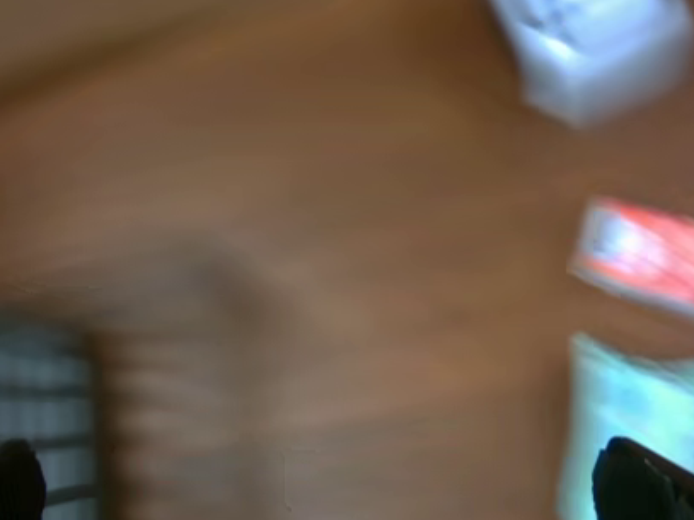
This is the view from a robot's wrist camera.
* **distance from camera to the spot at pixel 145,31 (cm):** 52
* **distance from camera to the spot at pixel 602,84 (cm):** 41
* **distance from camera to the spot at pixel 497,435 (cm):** 38
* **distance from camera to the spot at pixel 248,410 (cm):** 42
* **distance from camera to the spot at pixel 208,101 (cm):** 50
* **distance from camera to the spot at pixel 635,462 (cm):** 8
